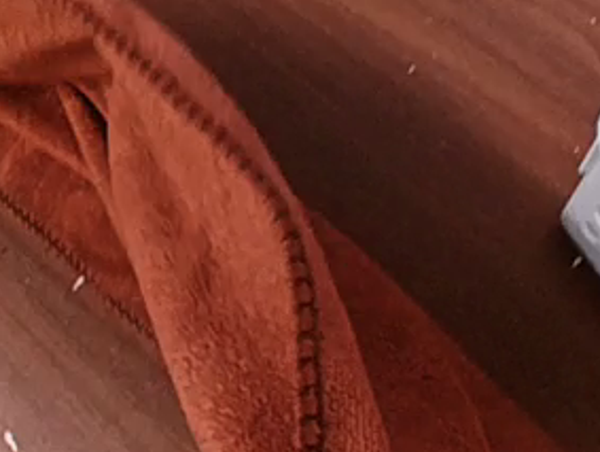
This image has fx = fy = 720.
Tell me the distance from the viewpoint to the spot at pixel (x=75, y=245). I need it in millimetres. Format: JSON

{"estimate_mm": 282}

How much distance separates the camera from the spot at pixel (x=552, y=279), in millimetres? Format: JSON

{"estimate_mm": 265}

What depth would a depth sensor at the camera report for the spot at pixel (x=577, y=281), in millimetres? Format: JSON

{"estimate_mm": 264}

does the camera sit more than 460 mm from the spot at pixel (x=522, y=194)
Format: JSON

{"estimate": false}

